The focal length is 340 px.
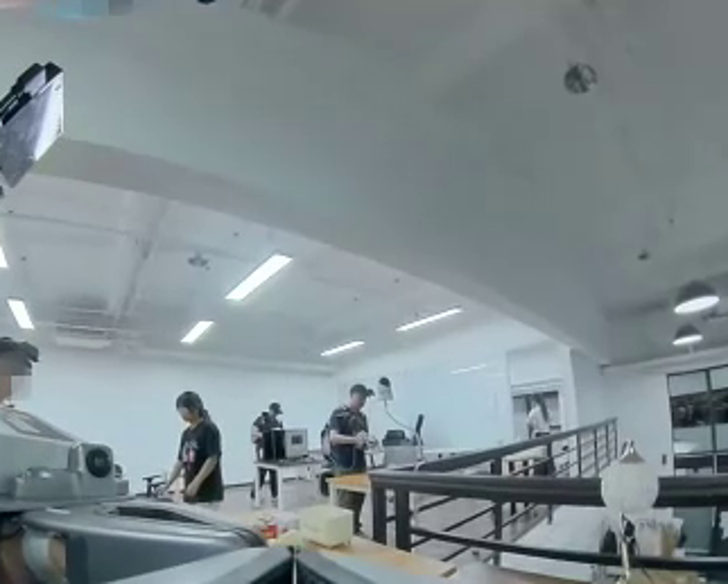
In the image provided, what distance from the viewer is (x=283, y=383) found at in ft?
21.777

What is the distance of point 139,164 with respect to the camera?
45.83 inches

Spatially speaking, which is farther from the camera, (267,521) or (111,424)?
(111,424)

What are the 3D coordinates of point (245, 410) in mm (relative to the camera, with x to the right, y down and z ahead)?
(-2324, 2289, 6129)

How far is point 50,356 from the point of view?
442.0 cm

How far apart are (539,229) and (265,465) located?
4.553m

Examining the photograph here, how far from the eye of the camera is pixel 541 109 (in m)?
2.767

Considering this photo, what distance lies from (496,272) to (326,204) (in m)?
1.759

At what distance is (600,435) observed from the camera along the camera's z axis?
5237 mm

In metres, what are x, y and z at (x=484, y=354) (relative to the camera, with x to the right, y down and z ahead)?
(2.175, 1.034, 6.018)

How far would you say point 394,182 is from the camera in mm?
2213

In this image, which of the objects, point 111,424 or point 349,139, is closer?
point 349,139

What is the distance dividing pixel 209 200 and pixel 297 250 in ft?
10.456

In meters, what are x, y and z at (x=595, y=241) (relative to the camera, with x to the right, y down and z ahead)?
(3.158, -0.817, 4.514)

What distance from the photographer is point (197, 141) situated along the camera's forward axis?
1.335m

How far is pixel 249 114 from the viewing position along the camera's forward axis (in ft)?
5.235

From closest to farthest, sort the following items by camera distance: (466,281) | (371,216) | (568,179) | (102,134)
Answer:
(102,134) < (371,216) < (466,281) < (568,179)

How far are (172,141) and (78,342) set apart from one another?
18.003 feet

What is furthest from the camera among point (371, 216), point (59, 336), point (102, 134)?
point (59, 336)

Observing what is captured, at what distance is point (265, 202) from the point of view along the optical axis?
5.086 ft

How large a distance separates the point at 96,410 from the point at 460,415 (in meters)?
6.512

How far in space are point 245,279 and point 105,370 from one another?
385.0 cm
